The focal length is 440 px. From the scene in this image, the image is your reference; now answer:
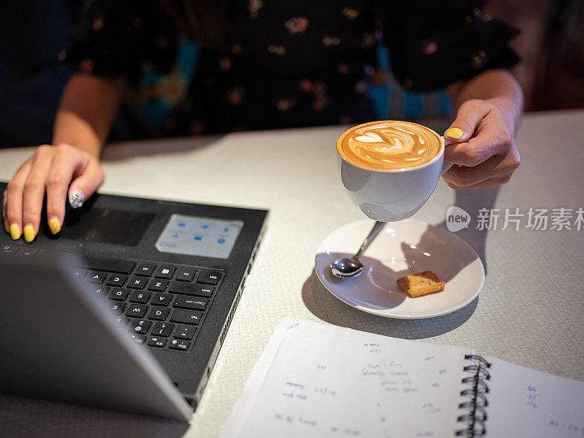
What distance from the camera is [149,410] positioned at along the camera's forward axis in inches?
17.3

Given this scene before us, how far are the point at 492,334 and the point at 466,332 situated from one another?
0.03m

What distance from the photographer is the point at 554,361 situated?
49 centimetres

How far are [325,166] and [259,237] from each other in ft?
0.97

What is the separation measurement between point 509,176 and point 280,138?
54cm

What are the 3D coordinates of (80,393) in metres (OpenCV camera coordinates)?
(-0.21, 0.17, 0.44)

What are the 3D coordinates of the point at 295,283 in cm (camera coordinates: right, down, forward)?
(0, 9, 62)

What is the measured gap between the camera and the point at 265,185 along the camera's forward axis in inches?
33.7

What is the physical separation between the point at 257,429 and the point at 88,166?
58 centimetres

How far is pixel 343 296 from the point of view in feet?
1.77

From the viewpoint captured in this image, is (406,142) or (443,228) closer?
(406,142)

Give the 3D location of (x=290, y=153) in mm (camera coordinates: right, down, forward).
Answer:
(-3, -143, 954)

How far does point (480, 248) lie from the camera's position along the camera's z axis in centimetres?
66

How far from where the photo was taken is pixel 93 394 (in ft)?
1.42

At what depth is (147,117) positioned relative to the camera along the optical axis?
136 centimetres

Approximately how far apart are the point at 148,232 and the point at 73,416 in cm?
28

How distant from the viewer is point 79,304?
0.33 meters

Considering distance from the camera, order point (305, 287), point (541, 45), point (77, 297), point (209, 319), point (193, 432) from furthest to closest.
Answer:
point (541, 45) → point (305, 287) → point (209, 319) → point (193, 432) → point (77, 297)

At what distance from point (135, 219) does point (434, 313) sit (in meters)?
0.47

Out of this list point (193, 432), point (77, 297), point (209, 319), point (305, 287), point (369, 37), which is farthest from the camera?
point (369, 37)

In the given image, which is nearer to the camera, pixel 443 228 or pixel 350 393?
pixel 350 393

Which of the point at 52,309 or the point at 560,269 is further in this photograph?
the point at 560,269

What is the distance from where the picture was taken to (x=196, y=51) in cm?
123
